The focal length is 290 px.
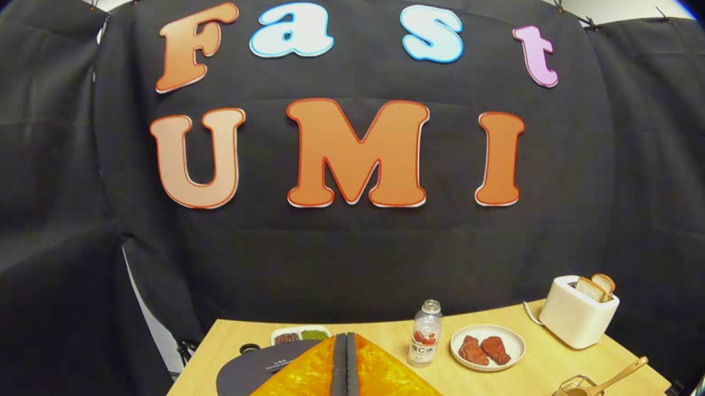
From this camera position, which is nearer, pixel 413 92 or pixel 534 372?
pixel 534 372

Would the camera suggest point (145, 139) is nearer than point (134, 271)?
Yes

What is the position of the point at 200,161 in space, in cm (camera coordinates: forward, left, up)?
(70.3, 41.5, 12.0)

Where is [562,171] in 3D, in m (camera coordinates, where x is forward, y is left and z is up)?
(0.764, -0.699, 0.113)

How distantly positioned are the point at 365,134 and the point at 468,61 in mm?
406

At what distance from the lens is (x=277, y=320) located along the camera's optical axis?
812 mm

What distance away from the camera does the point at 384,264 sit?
0.777 m

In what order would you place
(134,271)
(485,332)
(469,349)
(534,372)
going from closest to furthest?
(534,372) → (469,349) → (485,332) → (134,271)

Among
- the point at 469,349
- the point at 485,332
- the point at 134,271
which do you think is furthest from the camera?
the point at 134,271

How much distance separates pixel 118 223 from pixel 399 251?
3.001 feet

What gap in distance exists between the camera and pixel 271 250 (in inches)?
29.87

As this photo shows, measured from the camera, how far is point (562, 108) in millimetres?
733

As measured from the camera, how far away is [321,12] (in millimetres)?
648

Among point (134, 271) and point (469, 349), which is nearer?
point (469, 349)

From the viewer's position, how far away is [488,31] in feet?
2.228

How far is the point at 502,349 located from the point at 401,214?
0.493 m

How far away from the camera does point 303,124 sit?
690 millimetres

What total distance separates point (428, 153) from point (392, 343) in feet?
1.886

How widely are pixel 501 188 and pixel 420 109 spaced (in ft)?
1.145

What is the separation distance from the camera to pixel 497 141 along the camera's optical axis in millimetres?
735

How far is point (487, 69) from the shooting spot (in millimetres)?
699

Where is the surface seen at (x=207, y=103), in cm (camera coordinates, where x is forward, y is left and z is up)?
(67.0, 39.1, 30.0)

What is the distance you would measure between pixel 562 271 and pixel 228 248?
1.151 metres
